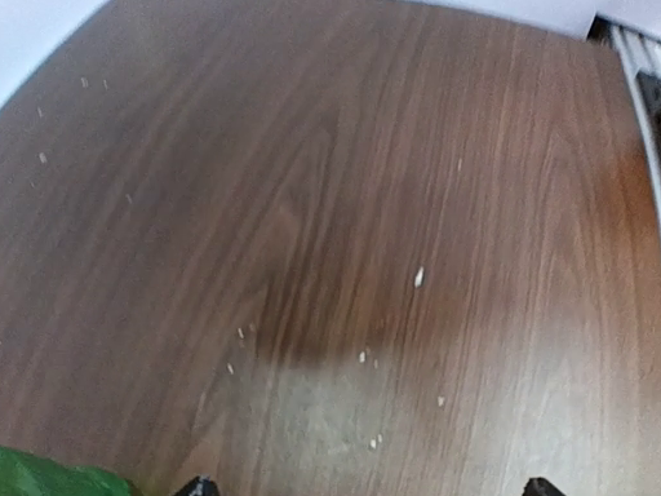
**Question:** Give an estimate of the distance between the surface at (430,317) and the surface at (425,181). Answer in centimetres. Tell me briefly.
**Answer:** 10.3 cm or so.

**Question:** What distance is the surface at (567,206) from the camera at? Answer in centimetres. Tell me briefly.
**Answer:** The camera is 28.4 cm from the surface at (567,206).

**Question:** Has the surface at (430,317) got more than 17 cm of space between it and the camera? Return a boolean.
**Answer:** True

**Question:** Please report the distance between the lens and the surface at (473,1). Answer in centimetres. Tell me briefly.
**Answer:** 47.9 cm.

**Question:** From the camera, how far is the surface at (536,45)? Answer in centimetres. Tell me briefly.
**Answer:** Looks like 39.6 cm.

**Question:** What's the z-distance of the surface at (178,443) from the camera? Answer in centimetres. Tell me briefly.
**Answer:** Looks like 21.6 cm.

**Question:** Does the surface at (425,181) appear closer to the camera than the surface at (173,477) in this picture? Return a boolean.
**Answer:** False

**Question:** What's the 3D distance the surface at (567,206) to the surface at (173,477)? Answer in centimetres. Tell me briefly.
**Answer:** They're about 31.4 cm apart.

